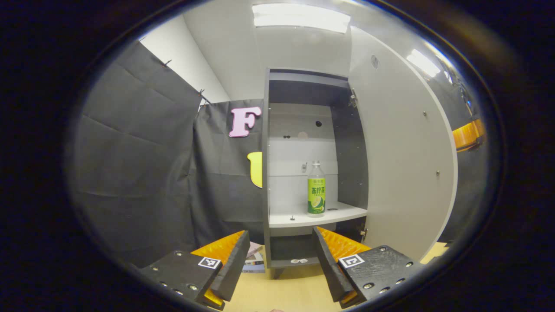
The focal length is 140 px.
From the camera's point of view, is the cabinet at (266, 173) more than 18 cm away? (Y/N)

Y.

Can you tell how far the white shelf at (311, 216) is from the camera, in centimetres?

About 43.7 cm.

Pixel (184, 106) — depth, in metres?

Approximately 1.020 m.

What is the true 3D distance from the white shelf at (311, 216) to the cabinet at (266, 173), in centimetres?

They're about 24.0 cm apart.

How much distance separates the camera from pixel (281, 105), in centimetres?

Somewhere near 77.6 cm.

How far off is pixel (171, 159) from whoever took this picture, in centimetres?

It's roughly 81.2 cm from the lens.

